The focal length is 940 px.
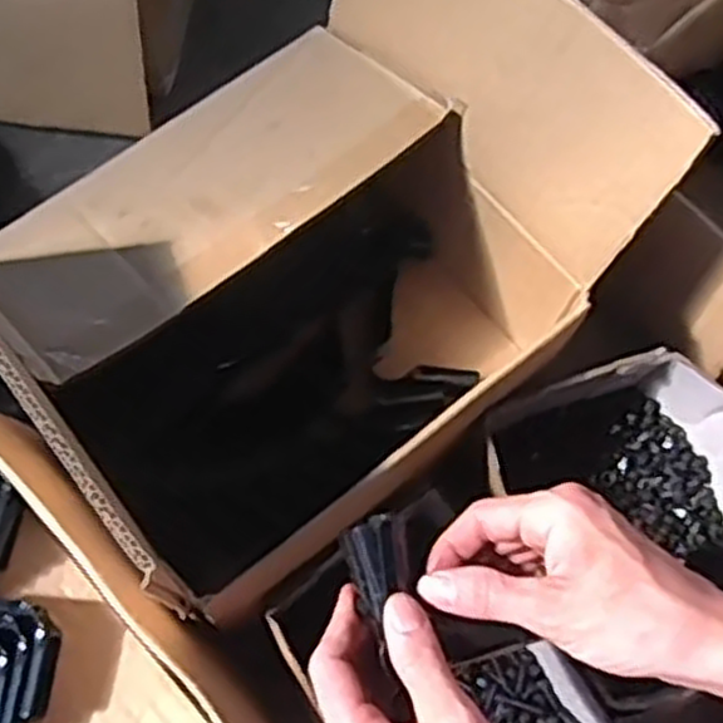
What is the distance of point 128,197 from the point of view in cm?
60.4

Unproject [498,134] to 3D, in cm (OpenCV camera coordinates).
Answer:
(8.4, -14.0, 59.5)

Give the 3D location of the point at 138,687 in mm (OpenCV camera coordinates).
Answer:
(-135, 197, 558)

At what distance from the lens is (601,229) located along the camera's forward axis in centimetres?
57.1

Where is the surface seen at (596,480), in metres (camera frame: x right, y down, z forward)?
(0.170, 0.086, 0.694)

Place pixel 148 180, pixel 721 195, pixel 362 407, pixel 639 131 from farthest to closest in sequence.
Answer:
pixel 721 195 → pixel 362 407 → pixel 148 180 → pixel 639 131

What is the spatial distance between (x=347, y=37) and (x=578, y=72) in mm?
181

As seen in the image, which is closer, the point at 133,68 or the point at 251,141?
the point at 251,141

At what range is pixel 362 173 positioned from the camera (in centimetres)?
59.2

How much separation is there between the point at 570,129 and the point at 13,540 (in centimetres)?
42.1

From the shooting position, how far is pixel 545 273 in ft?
2.048

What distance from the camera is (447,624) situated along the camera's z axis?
44.2cm

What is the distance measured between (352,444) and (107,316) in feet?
0.656

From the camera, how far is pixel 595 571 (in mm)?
406

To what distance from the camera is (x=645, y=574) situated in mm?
400

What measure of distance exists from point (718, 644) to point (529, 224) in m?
0.305

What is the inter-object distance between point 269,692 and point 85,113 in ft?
1.539

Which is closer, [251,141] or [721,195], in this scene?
[251,141]

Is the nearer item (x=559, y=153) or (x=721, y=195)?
(x=559, y=153)

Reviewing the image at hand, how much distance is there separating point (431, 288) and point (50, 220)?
288 millimetres

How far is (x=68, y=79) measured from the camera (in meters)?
0.725

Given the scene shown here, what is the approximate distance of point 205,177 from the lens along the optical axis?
1.994ft

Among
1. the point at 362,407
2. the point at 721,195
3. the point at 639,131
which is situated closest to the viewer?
the point at 639,131
